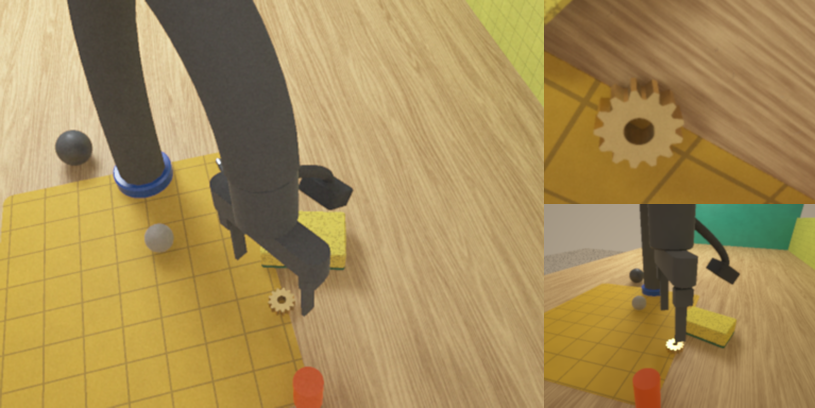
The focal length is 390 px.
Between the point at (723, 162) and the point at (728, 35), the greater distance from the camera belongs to the point at (723, 162).
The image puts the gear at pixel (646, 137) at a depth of 156 mm.
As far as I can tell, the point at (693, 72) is 155 mm from the camera.
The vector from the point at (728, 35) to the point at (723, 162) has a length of 57 mm.
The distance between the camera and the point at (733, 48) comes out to 153 mm.
